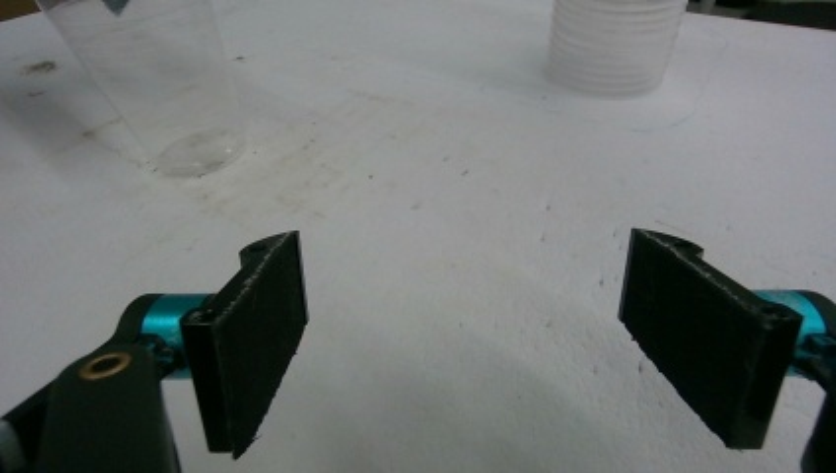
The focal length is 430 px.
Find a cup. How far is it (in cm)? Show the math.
Location: (614, 34)
Endpoints: (551, 48), (671, 48)
Size in the image = 671 - 551 = 120 px
True size: about 6.3 cm
Distance = focal length * true size / size in the image = 430 * 6.3 / 120 = 22.6 cm
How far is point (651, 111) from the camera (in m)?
0.232
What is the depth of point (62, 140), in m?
0.244
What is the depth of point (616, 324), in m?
0.137
